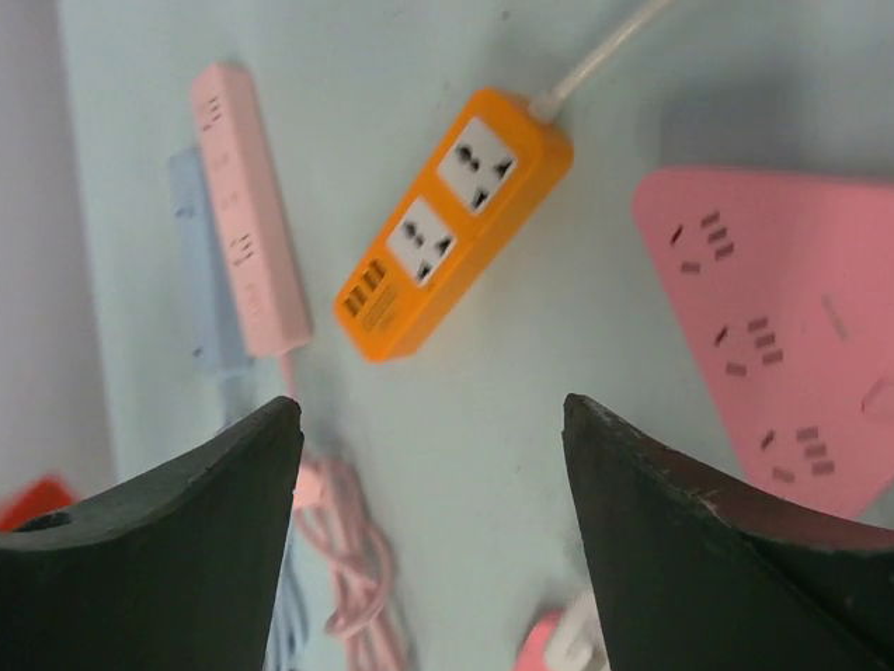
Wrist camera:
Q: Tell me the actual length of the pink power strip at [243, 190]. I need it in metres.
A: Approximately 0.20 m.
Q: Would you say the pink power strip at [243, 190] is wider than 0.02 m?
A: yes
